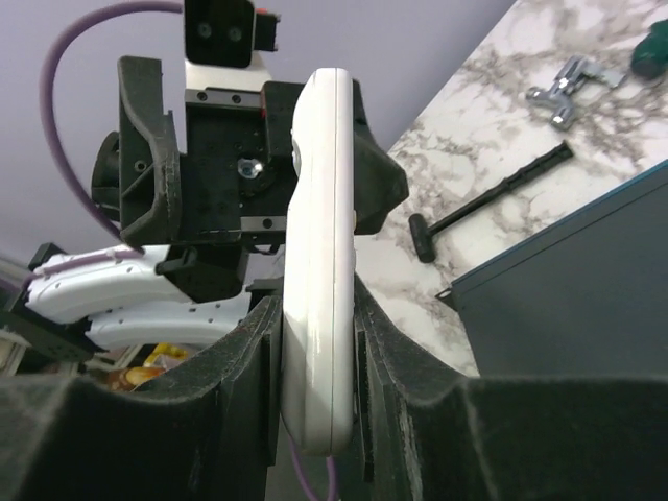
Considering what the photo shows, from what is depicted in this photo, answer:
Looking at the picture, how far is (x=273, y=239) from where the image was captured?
0.799ft

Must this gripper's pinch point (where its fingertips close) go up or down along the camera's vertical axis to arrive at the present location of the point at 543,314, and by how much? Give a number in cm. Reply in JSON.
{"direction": "down", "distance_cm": 3.1}

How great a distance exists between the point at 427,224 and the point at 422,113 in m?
0.245

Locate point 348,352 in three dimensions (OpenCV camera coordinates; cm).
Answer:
(0.3, 2.8, 11.7)

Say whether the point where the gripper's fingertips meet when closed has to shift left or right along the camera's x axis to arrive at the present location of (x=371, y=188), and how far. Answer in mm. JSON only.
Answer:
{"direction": "right", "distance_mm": 23}

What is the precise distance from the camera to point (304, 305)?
0.121 meters

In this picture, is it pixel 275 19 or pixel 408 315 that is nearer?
pixel 275 19

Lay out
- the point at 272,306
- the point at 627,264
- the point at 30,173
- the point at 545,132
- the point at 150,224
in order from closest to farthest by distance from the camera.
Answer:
the point at 272,306 → the point at 150,224 → the point at 627,264 → the point at 545,132 → the point at 30,173

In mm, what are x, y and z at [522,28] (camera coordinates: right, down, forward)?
(272, -328, 594)

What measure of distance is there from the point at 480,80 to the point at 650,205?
36.7 centimetres

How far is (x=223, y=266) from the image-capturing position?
339mm

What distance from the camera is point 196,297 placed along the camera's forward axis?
374mm

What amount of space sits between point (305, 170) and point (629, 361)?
271 mm

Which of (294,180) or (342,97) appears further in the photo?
(294,180)

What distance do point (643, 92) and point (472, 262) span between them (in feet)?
0.785

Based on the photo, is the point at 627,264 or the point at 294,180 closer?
the point at 294,180

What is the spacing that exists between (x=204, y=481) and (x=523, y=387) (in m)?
0.051

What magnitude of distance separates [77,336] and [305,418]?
0.455 metres

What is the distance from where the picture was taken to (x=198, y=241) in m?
0.218

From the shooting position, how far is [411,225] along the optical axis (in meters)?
0.530

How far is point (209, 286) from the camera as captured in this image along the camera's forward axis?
35.8 cm

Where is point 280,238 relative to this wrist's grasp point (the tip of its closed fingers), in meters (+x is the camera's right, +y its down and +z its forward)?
(-0.028, -0.028, 0.095)

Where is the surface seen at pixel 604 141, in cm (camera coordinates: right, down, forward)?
(27.4, -11.4, 41.4)

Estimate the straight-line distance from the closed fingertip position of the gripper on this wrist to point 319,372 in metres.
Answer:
0.038

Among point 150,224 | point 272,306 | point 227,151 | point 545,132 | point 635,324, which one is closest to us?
point 272,306

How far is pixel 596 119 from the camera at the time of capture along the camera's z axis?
1.420 feet

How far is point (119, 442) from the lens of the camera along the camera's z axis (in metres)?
0.040
